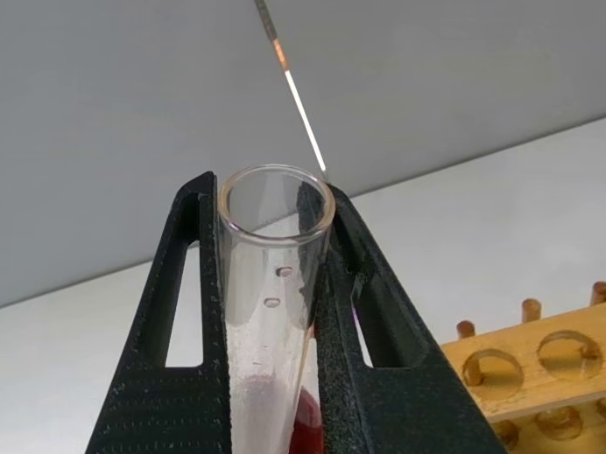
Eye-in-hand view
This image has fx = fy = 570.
What's the depth of pixel (90, 124) in this frame? Report lengths in inches. Round it.

14 inches

What is the true 3D distance from pixel (90, 124) to pixel (215, 68)? Report lengths in inches. Round it.

4 inches

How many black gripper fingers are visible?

There are two black gripper fingers.

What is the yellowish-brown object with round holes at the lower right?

A wooden test tube rack

What is the true 3D distance from pixel (506, 237) to the emptied test tube seen at (271, 286)? Report lengths in inches. Round it.

12 inches

How far from the camera would you say the emptied test tube seen at (271, 286) is? Report lengths in inches. Round it.

4 inches

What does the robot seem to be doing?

It seems to be handling a piece of glassware held between its gripper fingers.

